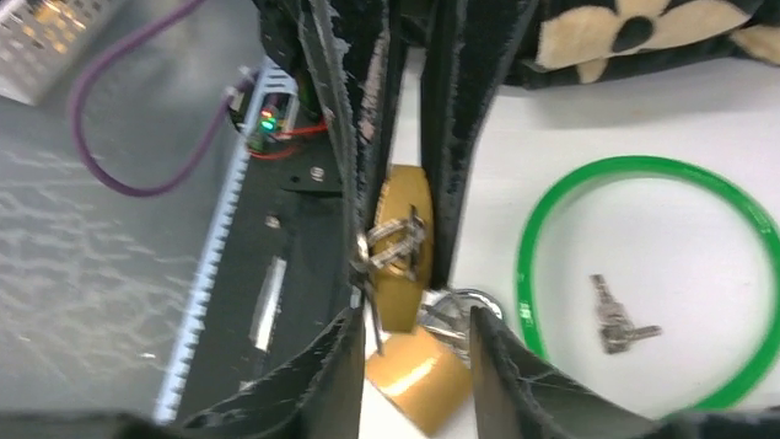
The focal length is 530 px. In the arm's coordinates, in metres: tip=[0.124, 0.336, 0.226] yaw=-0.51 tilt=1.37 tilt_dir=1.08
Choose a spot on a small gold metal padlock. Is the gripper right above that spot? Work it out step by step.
Small gold metal padlock: pixel (405, 201)
Spot straight below the gripper: (417, 317)
Gap right in the picture ≈ 0.000 m
Gap up in the picture ≈ 0.009 m
Picture right, in the arm's axes = (cos(yaw), sin(yaw)) = (cos(-0.51), sin(-0.51)) = (0.873, -0.488)
Picture up, in the arm's axes = (-sin(yaw), cos(yaw)) = (0.488, 0.873)
Move = gap right × picture right + gap up × picture up = 0.000 × (0.873, -0.488) + 0.009 × (0.488, 0.873) = (0.004, 0.008) m
Target = tip + move = (0.124, 0.336) + (0.004, 0.008) = (0.128, 0.344) m
Distance to move = √(0.004² + 0.008²) = 0.009 m
Lined up (within 0.02 m)? 0.009 < 0.02, so yes
